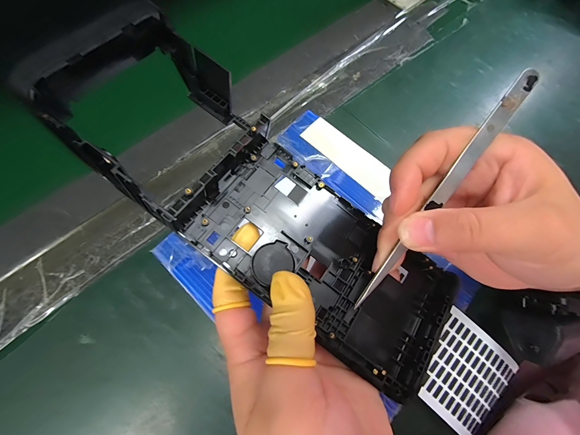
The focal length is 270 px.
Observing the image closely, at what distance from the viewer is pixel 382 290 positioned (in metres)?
0.15

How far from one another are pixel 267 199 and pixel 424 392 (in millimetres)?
168

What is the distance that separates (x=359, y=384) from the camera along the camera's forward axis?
0.445 feet

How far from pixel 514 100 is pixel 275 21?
548 millimetres

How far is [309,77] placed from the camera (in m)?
0.28

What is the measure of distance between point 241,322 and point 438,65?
1.081 ft

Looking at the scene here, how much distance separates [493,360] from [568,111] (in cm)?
27.6

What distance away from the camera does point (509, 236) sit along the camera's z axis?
0.11 meters

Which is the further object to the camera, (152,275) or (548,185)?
(152,275)

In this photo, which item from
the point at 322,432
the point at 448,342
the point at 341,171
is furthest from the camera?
the point at 341,171

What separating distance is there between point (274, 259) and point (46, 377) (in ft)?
0.61

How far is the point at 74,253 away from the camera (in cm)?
21.5

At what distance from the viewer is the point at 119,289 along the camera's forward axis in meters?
0.21

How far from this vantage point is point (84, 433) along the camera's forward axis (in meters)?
0.18

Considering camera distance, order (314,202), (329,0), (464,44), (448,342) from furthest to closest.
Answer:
(329,0), (464,44), (448,342), (314,202)

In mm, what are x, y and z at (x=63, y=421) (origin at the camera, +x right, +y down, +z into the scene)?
(-149, 134, 182)

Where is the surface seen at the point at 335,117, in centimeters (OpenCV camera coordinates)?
(4.4, -9.8, 26.7)

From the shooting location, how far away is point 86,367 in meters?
0.19

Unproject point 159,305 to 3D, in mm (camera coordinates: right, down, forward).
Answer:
(-98, 66, 207)

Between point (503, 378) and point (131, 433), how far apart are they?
0.26 metres

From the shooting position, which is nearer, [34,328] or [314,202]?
[314,202]

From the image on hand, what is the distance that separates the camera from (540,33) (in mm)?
323

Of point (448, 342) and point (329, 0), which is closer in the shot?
point (448, 342)
